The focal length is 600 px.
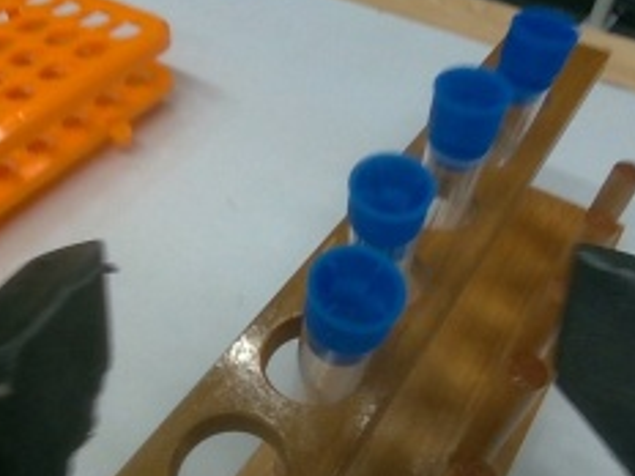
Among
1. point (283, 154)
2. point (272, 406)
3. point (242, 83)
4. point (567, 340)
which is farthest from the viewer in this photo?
point (242, 83)

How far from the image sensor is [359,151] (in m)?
0.310

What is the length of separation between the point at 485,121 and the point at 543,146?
0.208 feet

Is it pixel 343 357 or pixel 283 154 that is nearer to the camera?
pixel 343 357

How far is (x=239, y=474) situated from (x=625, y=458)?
127 mm

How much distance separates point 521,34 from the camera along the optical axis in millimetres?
147

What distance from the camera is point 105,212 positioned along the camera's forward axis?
10.88 inches

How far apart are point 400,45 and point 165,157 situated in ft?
0.563

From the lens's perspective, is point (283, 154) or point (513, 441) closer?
point (513, 441)

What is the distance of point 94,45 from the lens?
0.288 meters

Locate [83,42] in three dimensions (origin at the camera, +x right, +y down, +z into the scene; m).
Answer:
(-0.116, -0.097, 0.286)

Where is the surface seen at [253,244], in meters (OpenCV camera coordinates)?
(-0.029, 0.003, 0.265)

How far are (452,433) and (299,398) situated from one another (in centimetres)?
8.7

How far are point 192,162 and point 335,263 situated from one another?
0.710 feet

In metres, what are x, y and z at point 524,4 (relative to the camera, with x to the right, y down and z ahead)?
(0.575, -0.656, 1.717)

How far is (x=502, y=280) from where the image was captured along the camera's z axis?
0.237 metres

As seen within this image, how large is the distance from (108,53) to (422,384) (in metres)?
0.208

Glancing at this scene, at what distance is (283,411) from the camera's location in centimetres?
12.1

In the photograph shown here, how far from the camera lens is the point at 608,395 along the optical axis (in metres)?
0.084

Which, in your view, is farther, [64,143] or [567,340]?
[64,143]

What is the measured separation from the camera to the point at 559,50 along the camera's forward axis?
0.145 metres

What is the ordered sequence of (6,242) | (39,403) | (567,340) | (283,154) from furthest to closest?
(283,154) → (6,242) → (567,340) → (39,403)

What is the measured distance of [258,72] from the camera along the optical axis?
1.175 ft
